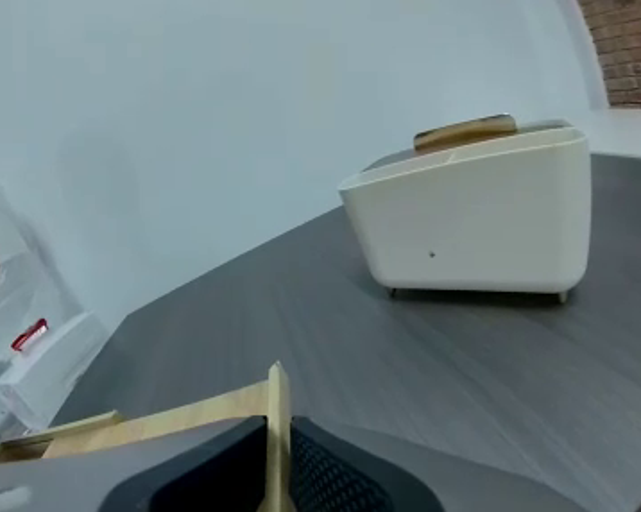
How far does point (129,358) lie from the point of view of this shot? 0.395 meters
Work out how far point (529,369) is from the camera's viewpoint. 0.152 meters
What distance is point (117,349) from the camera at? 0.458 meters
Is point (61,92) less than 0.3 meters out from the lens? no
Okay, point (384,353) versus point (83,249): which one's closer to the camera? point (384,353)
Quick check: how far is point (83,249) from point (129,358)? 0.436 meters
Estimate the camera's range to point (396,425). 0.155 meters
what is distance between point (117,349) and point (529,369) 0.660 meters
